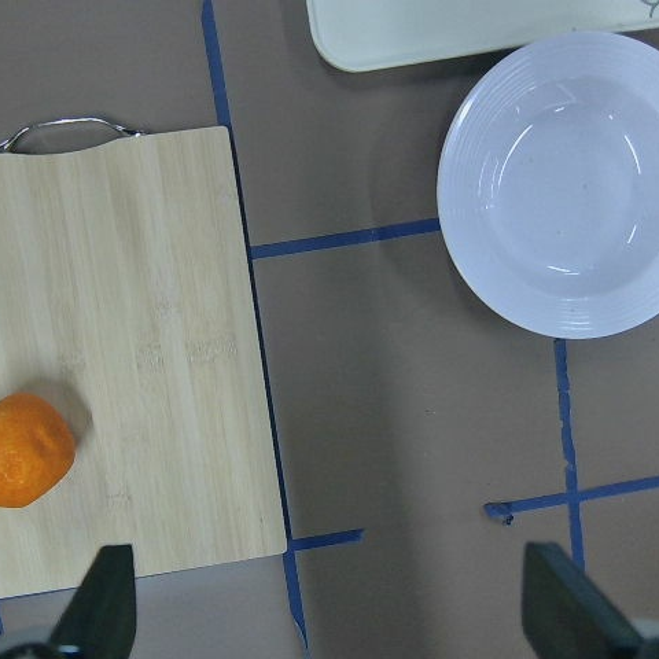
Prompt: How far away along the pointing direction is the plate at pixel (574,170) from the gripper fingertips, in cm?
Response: Approximately 35.1 centimeters.

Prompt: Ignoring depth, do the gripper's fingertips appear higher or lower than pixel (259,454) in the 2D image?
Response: In the 2D image, the gripper's fingertips appear lower than pixel (259,454).

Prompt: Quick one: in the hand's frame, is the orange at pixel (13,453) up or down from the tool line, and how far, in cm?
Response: The gripper should go 5.1 centimeters down.

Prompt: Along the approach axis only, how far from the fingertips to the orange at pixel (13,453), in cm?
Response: Still 25.0 centimeters.

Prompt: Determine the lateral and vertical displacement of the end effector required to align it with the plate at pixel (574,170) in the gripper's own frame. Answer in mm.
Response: The gripper should go 217 millimeters to the right and 143 millimeters up.

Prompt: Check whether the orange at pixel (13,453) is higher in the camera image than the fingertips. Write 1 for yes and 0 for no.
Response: 1.

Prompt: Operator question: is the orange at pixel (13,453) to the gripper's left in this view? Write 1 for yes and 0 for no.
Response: 1

